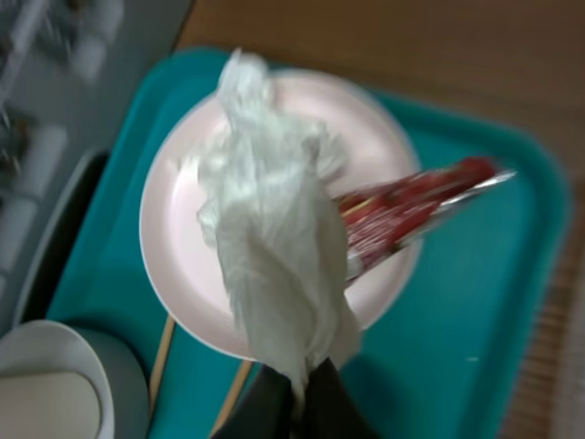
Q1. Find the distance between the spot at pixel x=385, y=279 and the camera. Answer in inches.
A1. 9.3

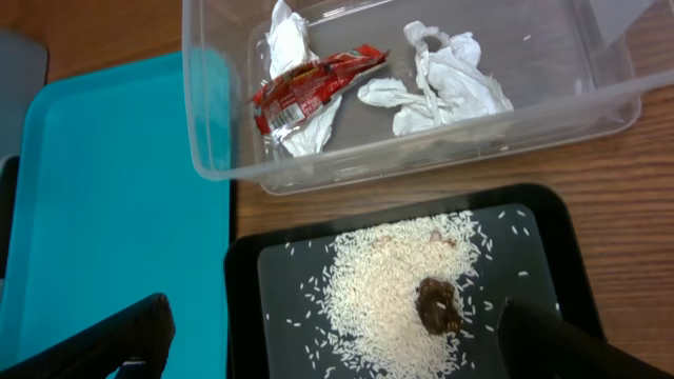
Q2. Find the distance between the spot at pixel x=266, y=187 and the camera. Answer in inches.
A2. 13.0

